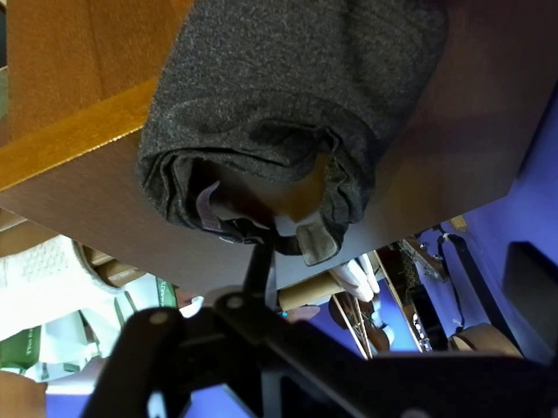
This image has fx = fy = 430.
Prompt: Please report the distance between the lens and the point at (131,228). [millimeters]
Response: The range from the camera to the point at (131,228) is 348 millimeters.

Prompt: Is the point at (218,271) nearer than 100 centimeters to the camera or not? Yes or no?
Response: yes

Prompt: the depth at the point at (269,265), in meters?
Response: Relative to the camera, the point at (269,265) sits at a depth of 0.137 meters.

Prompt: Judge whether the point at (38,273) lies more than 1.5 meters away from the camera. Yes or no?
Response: yes

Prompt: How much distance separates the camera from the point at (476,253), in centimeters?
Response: From the viewpoint of this photo, the point at (476,253) is 76.3 centimeters away.

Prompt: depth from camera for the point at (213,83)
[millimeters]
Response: Seen from the camera, the point at (213,83) lies at a depth of 231 millimeters.

